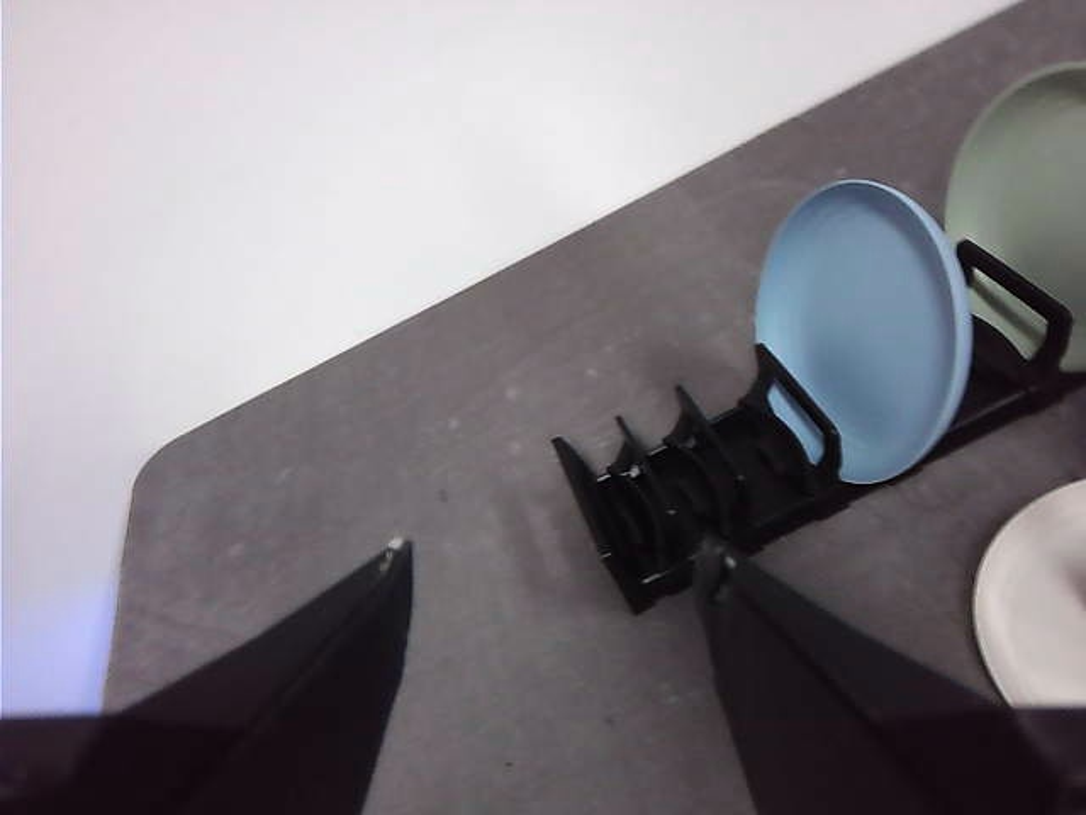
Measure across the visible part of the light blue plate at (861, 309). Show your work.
Real size ≈ 18.2 cm
Opposite edges: (800, 203), (941, 435)
Apparent size = sqrt((941 - 800)^2 + (435 - 203)^2) = 271 px
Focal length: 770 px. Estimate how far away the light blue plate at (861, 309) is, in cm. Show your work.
Depth = focal length * real size / apparent size = 770 * 18.2 / 271 = 51.7 cm
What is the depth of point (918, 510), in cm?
53.2
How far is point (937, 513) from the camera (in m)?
0.526
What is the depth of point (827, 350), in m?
0.561
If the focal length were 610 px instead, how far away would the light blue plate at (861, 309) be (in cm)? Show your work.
Depth = focal length * real size / apparent size = 610 * 18.2 / 271 = 41.0 cm
